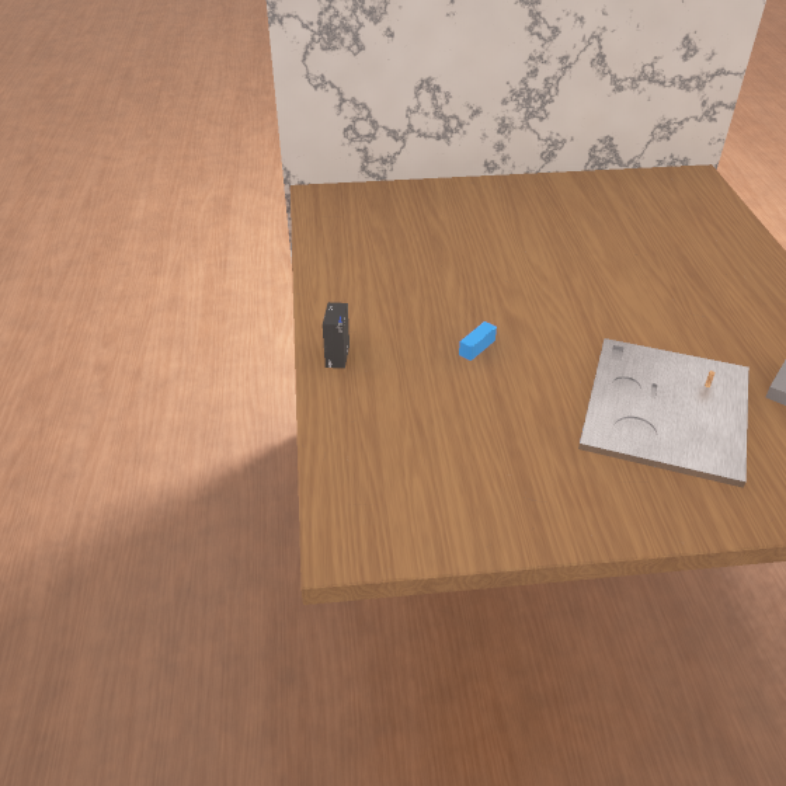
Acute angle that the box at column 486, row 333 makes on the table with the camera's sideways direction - 50°
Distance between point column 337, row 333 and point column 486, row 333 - 19 cm
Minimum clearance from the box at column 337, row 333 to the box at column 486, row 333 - 14 cm
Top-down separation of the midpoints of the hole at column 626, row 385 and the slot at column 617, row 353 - 6 cm
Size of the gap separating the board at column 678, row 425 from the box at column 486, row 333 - 14 cm
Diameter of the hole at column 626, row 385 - 3 cm
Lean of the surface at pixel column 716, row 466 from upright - 89°
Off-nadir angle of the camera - 48°
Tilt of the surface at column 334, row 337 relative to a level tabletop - 90°
